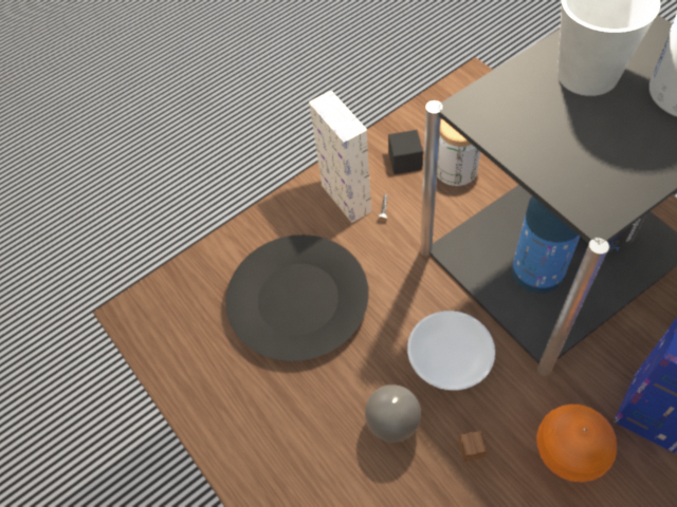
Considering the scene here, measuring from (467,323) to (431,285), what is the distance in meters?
0.081

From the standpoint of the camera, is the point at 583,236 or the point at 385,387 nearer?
the point at 583,236

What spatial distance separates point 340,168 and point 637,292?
421 mm

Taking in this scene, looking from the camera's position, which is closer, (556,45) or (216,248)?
(556,45)

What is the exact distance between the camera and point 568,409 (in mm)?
782

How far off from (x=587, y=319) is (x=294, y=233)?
41.7 centimetres

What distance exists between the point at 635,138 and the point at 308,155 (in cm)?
154.9

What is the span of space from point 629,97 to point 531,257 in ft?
0.741

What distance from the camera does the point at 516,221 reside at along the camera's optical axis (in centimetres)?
99.1

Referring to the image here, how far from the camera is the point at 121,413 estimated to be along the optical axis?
5.813 ft

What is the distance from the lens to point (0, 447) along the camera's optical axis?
5.730 feet

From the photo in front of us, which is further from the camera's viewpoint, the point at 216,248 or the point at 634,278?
the point at 216,248

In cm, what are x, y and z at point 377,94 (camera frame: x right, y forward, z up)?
(12.7, 230.6, 52.7)

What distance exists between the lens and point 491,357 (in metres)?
0.866

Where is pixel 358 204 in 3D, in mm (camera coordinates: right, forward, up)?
(28, 993, 70)

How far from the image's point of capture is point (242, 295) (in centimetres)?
95.6

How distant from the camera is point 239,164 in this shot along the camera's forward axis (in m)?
2.190

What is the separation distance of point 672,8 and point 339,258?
2020 mm

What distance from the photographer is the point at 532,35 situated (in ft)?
7.867

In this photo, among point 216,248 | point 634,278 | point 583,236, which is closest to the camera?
point 583,236

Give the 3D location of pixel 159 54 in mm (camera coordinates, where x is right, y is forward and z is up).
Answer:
(-648, 2497, 721)

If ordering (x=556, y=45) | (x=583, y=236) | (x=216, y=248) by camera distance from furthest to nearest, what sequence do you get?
1. (x=216, y=248)
2. (x=556, y=45)
3. (x=583, y=236)

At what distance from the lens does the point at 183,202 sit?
212.5 centimetres
